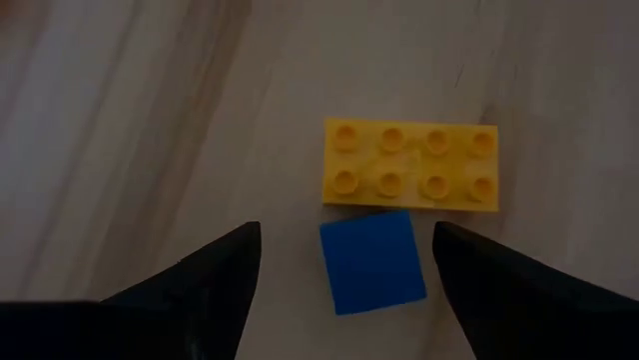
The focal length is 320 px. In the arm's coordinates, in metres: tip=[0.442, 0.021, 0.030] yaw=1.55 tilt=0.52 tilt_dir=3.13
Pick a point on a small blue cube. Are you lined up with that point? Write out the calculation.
Small blue cube: at (371, 262)
Where the gripper would land: (351, 239)
Gap right in the image: about 0.006 m
Gap up in the image: about -0.008 m
Image right, in the arm's axes = (cos(yaw), sin(yaw)) = (cos(1.55), sin(1.55)) = (0.021, 1.000)
Image up, in the arm's axes = (-sin(yaw), cos(yaw)) = (-1.000, 0.021)
Move = gap right * image right + gap up * image up = 0.006 * (0.021, 1.000) + (-0.008) * (-1.000, 0.021) = (0.008, 0.006) m
Goal = tip + move = (0.442, 0.021) + (0.008, 0.006) = (0.450, 0.027) m
Distance to move = sqrt(0.008^2 + 0.006^2) = 0.010 m
Lined up (within 0.02 m)? 0.010 < 0.02, so yes
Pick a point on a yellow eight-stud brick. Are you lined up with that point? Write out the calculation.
Yellow eight-stud brick: at (409, 163)
Where the gripper would land: (351, 239)
Gap right in the image: about 0.021 m
Gap up in the image: about 0.026 m
Image right, in the arm's axes = (cos(yaw), sin(yaw)) = (cos(1.55), sin(1.55)) = (0.021, 1.000)
Image up, in the arm's axes = (-sin(yaw), cos(yaw)) = (-1.000, 0.021)
Move = gap right * image right + gap up * image up = 0.021 * (0.021, 1.000) + 0.026 * (-1.000, 0.021) = (-0.026, 0.022) m
Goal = tip + move = (0.442, 0.021) + (-0.026, 0.022) = (0.416, 0.043) m
Distance to move = sqrt((-0.026)^2 + 0.022^2) = 0.034 m
Lined up (within 0.02 m)? 0.034 >= 0.02, so no
